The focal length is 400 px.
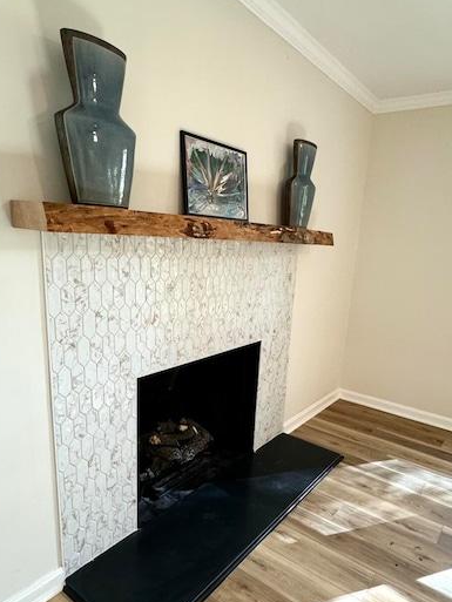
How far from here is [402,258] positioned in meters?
3.09

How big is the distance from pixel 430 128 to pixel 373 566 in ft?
9.27

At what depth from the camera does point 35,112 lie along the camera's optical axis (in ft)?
4.12

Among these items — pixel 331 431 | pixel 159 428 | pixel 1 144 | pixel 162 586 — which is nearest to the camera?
pixel 1 144

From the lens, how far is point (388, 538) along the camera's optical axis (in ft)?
5.73

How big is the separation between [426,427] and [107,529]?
244 cm

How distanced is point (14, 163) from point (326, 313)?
2.35 metres

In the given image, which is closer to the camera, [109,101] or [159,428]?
[109,101]

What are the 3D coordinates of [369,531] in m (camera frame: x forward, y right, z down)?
(1.79, 0.69, 1.12)

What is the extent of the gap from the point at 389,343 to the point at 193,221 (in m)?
2.30

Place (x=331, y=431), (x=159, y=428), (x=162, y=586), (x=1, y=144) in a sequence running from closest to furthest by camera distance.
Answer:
1. (x=1, y=144)
2. (x=162, y=586)
3. (x=159, y=428)
4. (x=331, y=431)

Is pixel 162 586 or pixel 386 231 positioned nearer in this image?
pixel 162 586

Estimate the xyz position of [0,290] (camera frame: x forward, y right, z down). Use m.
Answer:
(1.22, -0.66, -0.02)

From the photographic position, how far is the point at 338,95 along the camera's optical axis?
8.87 ft

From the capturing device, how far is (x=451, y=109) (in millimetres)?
2815

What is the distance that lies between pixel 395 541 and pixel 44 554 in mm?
1503

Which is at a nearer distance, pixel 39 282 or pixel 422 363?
pixel 39 282

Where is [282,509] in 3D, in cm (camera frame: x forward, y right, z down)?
(189, 29, 106)

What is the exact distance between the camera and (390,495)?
6.76ft

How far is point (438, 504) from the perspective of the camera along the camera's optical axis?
6.58ft

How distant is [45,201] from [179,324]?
719mm

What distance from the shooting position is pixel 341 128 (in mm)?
2774

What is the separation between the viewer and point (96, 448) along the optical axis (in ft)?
4.93
